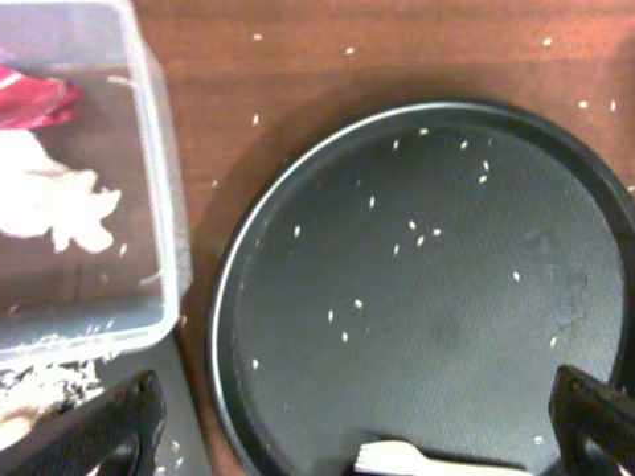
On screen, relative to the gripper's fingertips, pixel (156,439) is lower.
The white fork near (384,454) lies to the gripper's right.
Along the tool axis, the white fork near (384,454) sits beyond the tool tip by 0.16 m.
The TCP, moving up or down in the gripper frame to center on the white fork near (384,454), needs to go 0.23 m down.
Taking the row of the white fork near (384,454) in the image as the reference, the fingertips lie above it.
